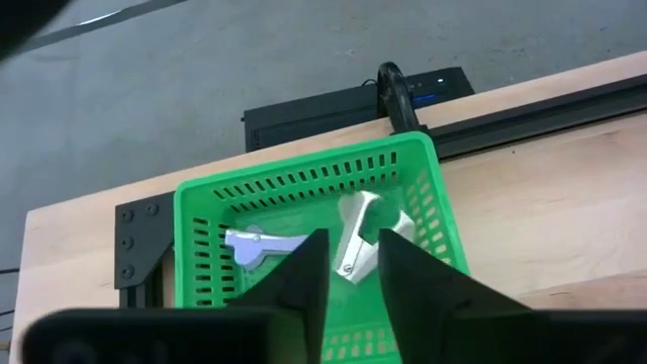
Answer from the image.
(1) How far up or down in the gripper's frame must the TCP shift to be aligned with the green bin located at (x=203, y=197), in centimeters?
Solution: 2.1cm down
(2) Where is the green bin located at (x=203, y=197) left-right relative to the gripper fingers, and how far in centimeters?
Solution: 8.6cm left
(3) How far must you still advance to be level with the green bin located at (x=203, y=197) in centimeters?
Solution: 9.1cm
